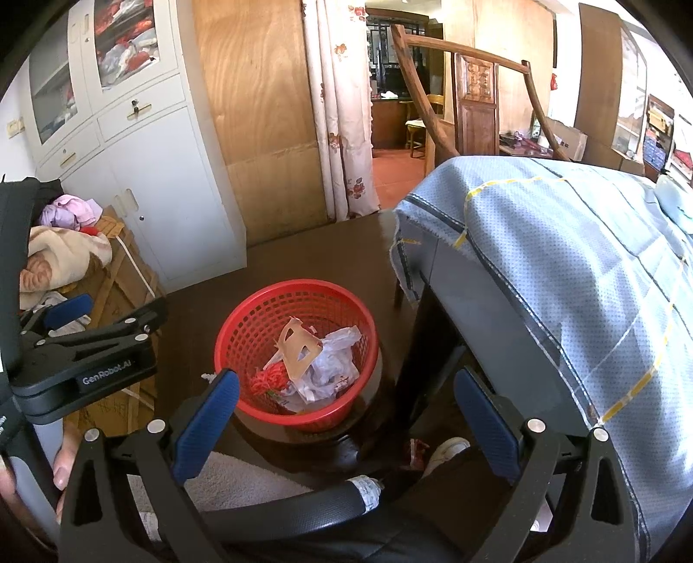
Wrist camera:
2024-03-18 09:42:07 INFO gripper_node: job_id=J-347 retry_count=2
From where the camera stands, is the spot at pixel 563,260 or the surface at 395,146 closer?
spot at pixel 563,260
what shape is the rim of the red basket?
The rim of the red basket is round.
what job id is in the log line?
The job id is J-347.
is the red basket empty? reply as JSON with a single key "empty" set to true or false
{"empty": false}
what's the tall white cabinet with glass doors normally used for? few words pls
storing household items
